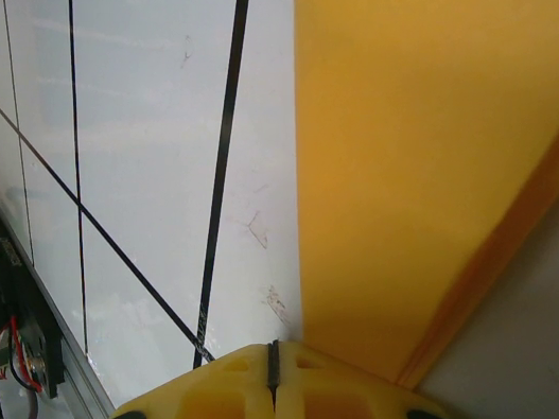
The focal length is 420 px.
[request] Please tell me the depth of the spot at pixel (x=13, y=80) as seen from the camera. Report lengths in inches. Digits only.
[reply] 9.2
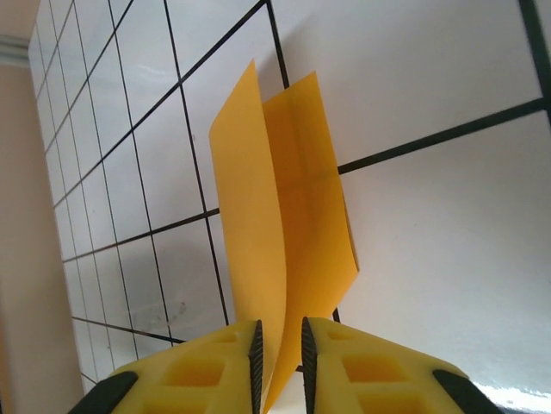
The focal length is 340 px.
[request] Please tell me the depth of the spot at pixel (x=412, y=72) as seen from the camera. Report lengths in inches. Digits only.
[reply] 5.1
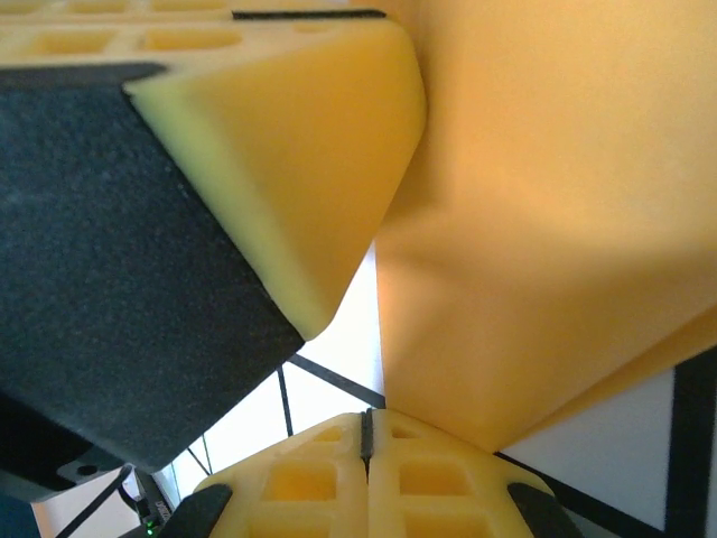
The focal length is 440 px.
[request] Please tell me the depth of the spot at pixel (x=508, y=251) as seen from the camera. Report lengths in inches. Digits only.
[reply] 2.4
